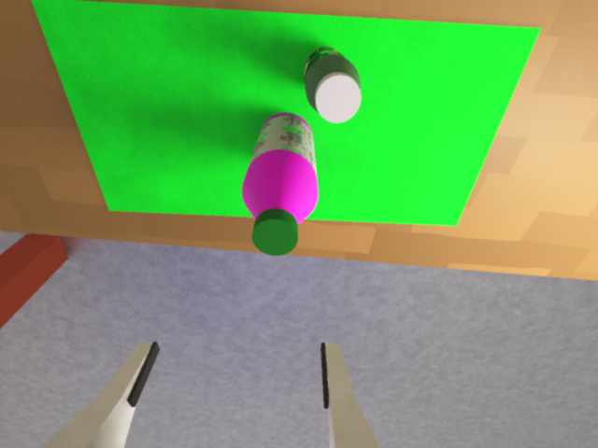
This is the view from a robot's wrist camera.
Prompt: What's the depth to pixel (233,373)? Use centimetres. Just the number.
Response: 208.0

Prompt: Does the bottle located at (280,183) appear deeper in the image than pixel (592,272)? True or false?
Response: false

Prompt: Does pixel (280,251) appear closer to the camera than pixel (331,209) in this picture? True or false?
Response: true

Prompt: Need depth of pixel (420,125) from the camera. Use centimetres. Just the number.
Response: 34.1

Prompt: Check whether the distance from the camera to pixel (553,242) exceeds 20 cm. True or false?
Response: true

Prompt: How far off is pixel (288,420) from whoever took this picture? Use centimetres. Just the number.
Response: 248.9

